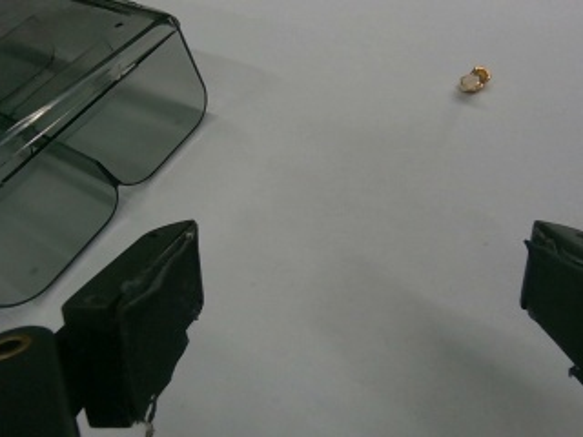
What depth would a depth sensor at the camera report for the spot at (401, 93)?

Somewhere near 0.18 m.

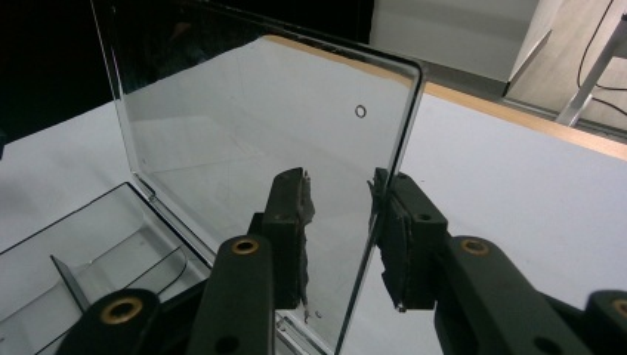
What depth would a depth sensor at the camera report for the spot at (49, 166)?

Somewhere near 0.31 m.

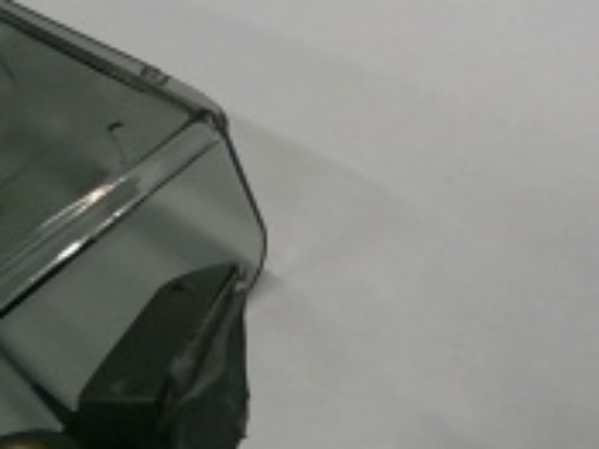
What depth would a depth sensor at the camera report for the spot at (388, 186)?

Somewhere near 0.20 m.

